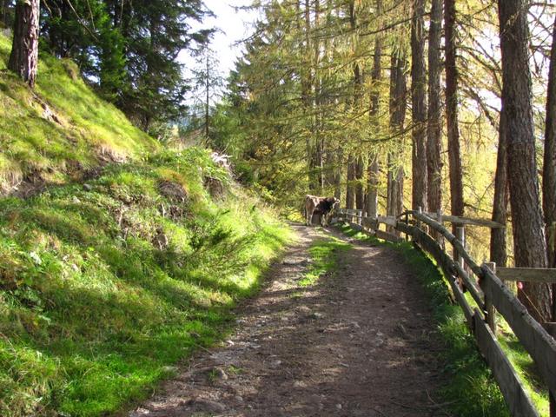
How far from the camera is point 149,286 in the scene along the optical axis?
21.9 ft

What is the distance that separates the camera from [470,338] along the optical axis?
555cm

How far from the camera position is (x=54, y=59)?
43.1ft

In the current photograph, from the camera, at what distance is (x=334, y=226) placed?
2531 cm

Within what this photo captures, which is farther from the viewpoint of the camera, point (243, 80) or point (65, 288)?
point (243, 80)

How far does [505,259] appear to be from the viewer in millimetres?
10742

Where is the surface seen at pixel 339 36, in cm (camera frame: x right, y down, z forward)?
(171, -482, 1232)

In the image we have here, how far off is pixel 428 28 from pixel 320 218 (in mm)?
14426

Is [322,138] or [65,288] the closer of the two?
[65,288]

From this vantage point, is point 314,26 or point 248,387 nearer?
point 248,387

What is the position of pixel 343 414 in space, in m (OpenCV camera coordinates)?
(0.63, 1.97, 4.21)

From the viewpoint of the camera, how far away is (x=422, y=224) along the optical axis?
545 inches

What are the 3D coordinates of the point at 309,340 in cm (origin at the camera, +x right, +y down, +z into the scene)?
(44, 185, 618)

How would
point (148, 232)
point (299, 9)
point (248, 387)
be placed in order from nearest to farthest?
point (248, 387) → point (148, 232) → point (299, 9)

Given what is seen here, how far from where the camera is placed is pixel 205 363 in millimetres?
5320

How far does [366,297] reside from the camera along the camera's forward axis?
27.5ft

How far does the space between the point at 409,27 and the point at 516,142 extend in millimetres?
6535

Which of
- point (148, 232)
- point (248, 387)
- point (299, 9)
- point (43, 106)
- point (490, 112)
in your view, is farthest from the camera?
point (299, 9)

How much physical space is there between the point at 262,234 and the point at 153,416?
9.65 metres

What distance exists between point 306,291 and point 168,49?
1541 centimetres

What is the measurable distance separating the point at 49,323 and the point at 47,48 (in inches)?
472

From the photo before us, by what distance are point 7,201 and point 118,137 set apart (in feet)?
19.5

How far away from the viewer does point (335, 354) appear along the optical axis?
5.69 metres
